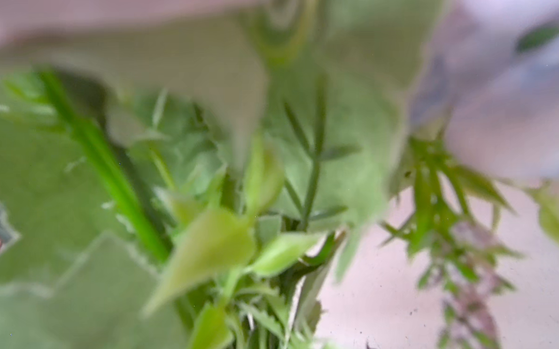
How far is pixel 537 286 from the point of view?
0.853 feet

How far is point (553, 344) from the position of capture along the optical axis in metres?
0.230

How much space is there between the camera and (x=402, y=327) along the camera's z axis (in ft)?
0.975

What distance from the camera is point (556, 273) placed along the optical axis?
259 mm

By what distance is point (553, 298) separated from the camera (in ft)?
0.817
